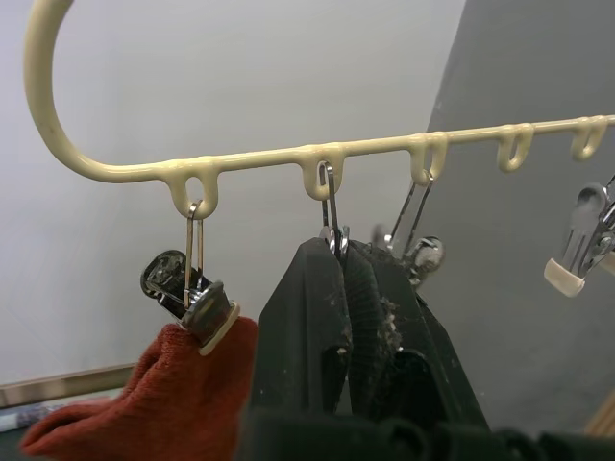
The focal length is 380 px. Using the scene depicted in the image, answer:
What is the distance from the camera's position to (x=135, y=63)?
0.635 meters

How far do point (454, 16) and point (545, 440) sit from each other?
95.7 centimetres

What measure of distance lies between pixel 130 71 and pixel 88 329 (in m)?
0.557

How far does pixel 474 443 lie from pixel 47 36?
0.101 m

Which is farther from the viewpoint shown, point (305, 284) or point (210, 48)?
point (210, 48)

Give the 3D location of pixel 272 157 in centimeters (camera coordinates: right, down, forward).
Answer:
(-1.0, -2.2, 11.8)

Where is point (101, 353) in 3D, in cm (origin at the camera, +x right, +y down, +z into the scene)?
(-47.2, 28.7, 87.1)

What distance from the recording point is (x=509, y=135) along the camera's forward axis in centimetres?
13.1

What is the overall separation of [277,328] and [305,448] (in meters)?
0.023

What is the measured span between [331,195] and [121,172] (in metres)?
0.065

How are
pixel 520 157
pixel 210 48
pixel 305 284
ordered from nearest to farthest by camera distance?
pixel 305 284 → pixel 520 157 → pixel 210 48

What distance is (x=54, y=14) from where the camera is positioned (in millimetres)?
72

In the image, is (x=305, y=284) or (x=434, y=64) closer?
(x=305, y=284)

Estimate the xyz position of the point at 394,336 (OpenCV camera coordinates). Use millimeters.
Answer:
(15, 18, 65)

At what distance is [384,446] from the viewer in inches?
1.93

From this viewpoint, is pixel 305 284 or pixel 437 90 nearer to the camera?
pixel 305 284

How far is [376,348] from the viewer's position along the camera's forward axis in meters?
0.066

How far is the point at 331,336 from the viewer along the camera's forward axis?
6.3 centimetres

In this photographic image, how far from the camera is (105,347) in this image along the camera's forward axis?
866 mm

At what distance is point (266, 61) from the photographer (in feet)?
2.347

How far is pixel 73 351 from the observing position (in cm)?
84.4

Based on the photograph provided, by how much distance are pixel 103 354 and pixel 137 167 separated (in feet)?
3.017

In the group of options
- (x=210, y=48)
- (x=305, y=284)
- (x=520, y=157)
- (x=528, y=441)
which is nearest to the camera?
(x=528, y=441)
